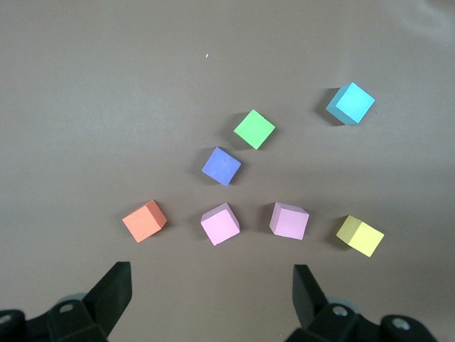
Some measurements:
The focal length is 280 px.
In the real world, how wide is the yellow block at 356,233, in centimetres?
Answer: 5.8 cm
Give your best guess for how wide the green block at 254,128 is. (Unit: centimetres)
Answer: 6.0 cm
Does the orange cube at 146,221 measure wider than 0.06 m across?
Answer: Yep
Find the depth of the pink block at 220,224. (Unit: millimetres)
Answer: 585 mm
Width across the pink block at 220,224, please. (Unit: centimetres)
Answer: 6.8 cm
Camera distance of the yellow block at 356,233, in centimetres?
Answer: 59.0 cm
